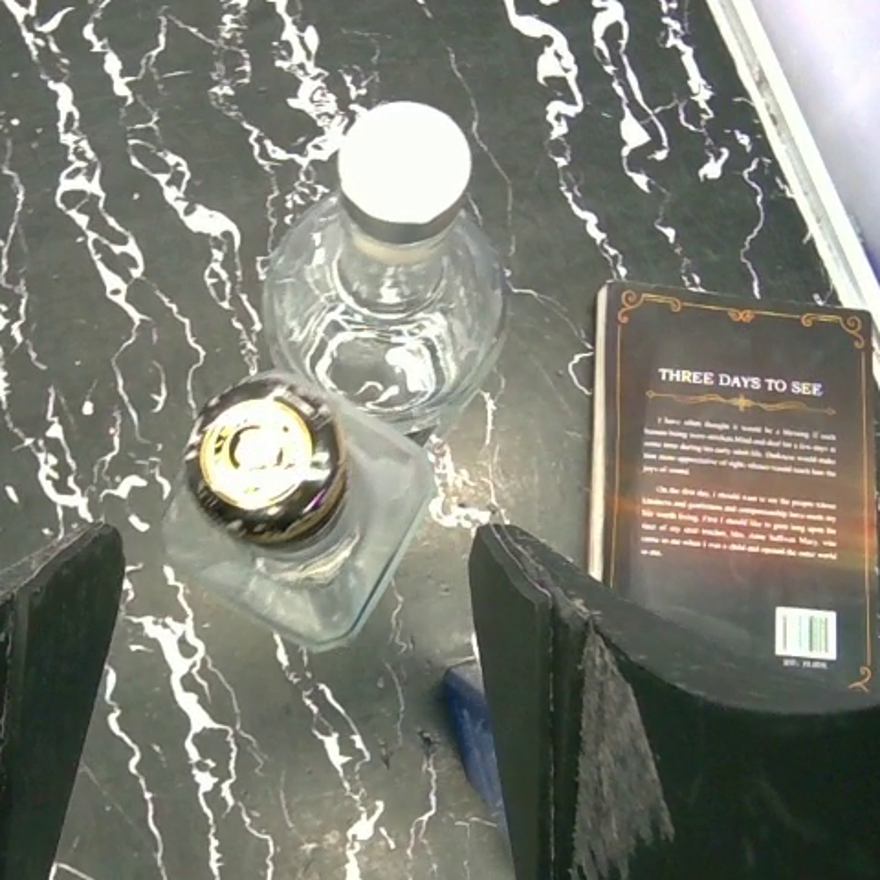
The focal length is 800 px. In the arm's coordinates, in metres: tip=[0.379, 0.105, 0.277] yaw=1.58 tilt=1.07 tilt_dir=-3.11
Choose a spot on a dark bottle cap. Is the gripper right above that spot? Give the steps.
Dark bottle cap: at (264, 448)
Going straight down, the gripper lands at: (296, 542)
Gap right in the image ≈ -0.004 m
Gap up in the image ≈ 0.015 m
Image right, in the arm's axes = (cos(yaw), sin(yaw)) = (cos(1.58), sin(1.58)) = (-0.009, 1.000)
Image up, in the arm's axes = (-sin(yaw), cos(yaw)) = (-1.000, -0.009)
Move = gap right × image right + gap up × image up = -0.004 × (-0.009, 1.000) + 0.015 × (-1.000, -0.009) = (-0.015, -0.004) m
Goal = tip + move = (0.379, 0.105) + (-0.015, -0.004) = (0.364, 0.101) m
Distance to move = √((-0.015)² + (-0.004)²) = 0.016 m
Lined up (within 0.02 m)? 0.016 < 0.02, so yes
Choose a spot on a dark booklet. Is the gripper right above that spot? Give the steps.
Dark booklet: at (734, 494)
Going straight down, the gripper lands at: (296, 542)
Gap right in the image ≈ 0.200 m
Gap up in the image ≈ 0.043 m
Image right, in the arm's axes = (cos(yaw), sin(yaw)) = (cos(1.58), sin(1.58)) = (-0.009, 1.000)
Image up, in the arm's axes = (-sin(yaw), cos(yaw)) = (-1.000, -0.009)
Move = gap right × image right + gap up × image up = 0.200 × (-0.009, 1.000) + 0.043 × (-1.000, -0.009) = (-0.045, 0.200) m
Goal = tip + move = (0.379, 0.105) + (-0.045, 0.200) = (0.334, 0.305) m
Distance to move = √((-0.045)² + 0.200²) = 0.205 m
Lined up (within 0.02 m)? 0.205 ≥ 0.02, so no
